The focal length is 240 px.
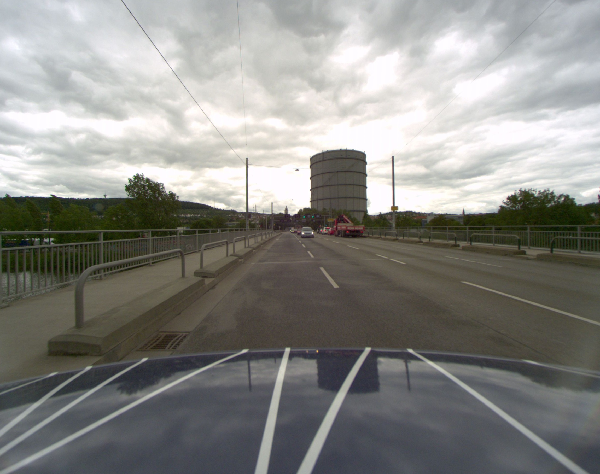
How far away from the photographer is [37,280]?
4586mm

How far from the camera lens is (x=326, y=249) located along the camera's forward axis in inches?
619

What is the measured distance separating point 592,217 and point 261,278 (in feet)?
388

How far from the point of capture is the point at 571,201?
73701 mm

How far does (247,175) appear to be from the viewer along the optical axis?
31425 mm

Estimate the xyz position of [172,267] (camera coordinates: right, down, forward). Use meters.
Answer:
(-4.88, 1.16, 8.80)

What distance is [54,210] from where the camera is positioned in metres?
73.7

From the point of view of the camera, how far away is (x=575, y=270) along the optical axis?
871cm

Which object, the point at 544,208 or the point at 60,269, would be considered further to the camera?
the point at 544,208

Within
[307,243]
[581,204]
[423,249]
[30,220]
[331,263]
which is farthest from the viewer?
[581,204]

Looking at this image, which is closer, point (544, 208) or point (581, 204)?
point (544, 208)

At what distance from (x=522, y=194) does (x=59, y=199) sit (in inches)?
5797

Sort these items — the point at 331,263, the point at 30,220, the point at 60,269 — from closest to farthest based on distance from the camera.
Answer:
the point at 60,269 < the point at 331,263 < the point at 30,220

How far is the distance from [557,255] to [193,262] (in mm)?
16875

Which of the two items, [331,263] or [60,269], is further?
[331,263]

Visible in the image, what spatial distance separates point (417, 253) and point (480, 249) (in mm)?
3629

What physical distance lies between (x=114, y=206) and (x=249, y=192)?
222ft

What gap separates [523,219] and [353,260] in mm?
95688

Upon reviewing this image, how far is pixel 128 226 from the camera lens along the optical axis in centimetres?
7445

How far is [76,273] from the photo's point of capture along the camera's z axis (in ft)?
17.8

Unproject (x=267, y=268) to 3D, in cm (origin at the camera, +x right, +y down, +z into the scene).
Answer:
(-136, 129, 973)

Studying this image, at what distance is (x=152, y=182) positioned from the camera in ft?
232

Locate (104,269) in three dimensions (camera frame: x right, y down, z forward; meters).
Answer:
(-5.36, 0.88, 6.25)
